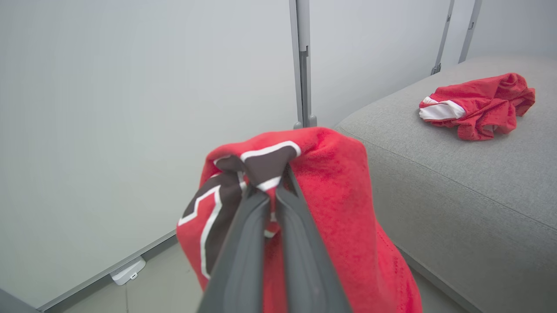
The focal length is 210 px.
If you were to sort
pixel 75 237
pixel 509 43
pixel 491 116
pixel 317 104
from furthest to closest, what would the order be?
pixel 509 43, pixel 317 104, pixel 75 237, pixel 491 116

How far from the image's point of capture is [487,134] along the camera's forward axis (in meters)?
0.391

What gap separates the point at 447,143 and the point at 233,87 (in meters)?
0.539

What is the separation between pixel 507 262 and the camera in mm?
305

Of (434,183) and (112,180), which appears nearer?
(434,183)

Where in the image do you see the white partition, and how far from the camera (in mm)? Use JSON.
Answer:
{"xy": [130, 109], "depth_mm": 487}

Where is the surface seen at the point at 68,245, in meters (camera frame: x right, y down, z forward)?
(-0.540, 0.249, 0.515)

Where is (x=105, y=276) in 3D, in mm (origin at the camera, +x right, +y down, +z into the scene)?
(-543, 401, 636)

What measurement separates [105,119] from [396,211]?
67.8cm

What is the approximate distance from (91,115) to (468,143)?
780 millimetres

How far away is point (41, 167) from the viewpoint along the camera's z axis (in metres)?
0.426

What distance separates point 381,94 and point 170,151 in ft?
3.407

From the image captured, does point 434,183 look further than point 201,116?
No

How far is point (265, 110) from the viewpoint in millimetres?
718

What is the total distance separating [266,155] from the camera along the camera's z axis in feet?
0.267

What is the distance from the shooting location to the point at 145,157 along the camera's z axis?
0.549 m

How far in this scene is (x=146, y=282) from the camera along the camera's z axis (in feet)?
2.021

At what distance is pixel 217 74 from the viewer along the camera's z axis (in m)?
0.577
